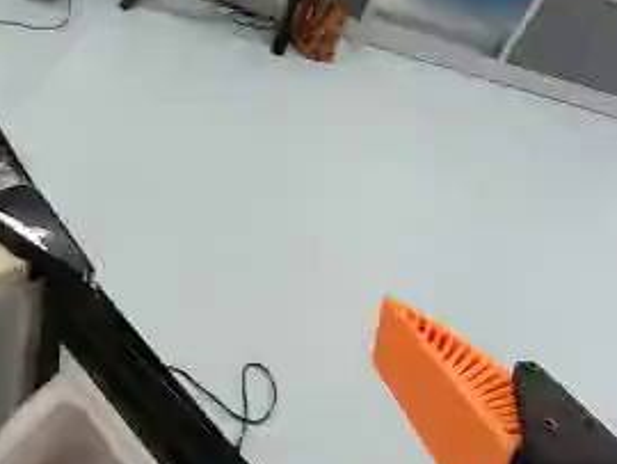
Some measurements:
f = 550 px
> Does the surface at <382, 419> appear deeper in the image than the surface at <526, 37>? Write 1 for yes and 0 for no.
0
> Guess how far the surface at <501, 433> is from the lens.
~0.14 meters
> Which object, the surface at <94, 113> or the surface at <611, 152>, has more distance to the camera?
The surface at <611, 152>
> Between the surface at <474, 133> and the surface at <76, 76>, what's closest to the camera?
The surface at <76, 76>
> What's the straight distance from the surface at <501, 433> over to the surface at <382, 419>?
~1.36 meters
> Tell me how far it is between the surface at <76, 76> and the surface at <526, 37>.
~2.67 meters
